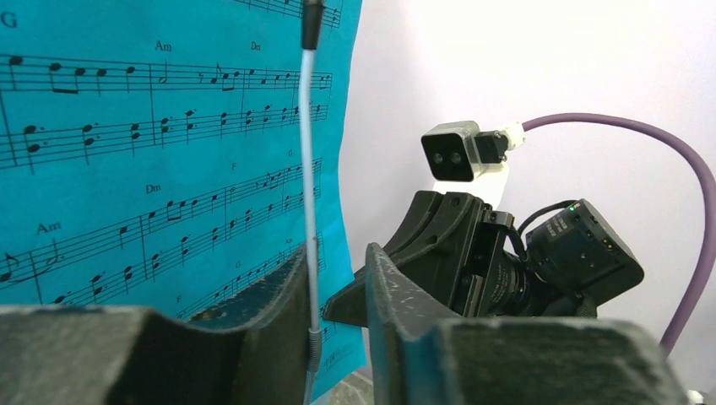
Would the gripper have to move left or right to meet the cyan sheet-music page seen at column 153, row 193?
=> left
